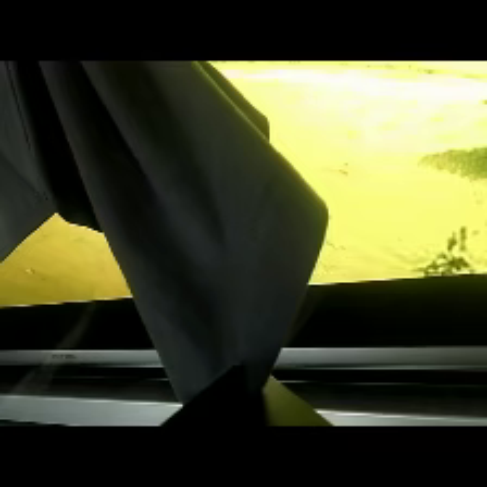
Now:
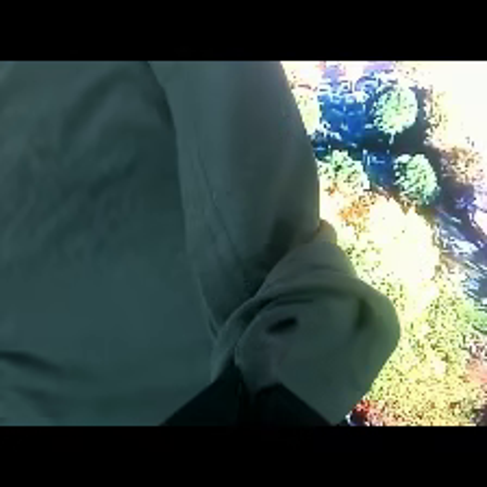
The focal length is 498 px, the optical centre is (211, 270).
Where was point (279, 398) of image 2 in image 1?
on the gripper
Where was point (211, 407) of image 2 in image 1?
on the gripper
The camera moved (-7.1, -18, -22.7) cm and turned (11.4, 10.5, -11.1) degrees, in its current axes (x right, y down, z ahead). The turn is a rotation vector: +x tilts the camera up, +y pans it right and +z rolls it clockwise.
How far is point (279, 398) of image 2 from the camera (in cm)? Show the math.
Same point in image 1: it moves with the camera, so can't triangulate
Estimated depth ≈ 13.3 cm
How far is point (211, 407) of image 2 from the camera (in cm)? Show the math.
Same point in image 1: it moves with the camera, so can't triangulate
Estimated depth ≈ 12.5 cm
